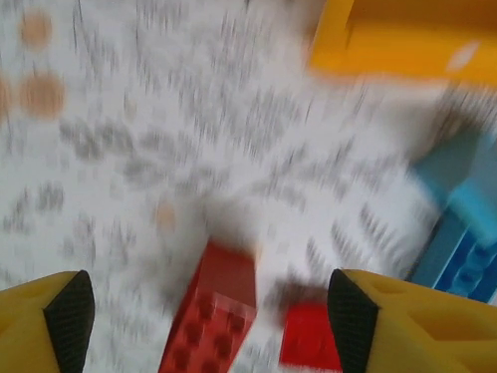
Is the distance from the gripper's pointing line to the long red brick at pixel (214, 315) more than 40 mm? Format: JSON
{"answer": true}

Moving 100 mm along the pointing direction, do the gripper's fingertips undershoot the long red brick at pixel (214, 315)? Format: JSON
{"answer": false}

